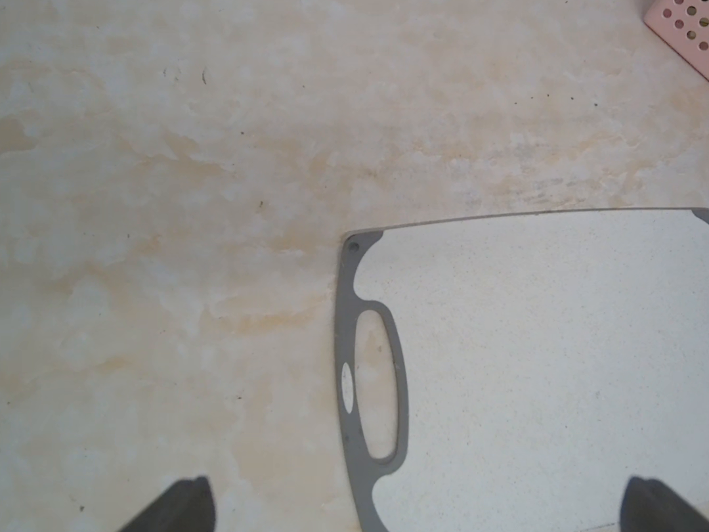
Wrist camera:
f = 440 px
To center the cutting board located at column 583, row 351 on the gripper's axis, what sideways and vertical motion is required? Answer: right 13.4 cm and down 12.8 cm
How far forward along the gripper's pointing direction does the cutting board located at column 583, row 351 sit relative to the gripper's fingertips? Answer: about 18.4 cm
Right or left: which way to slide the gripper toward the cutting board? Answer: right
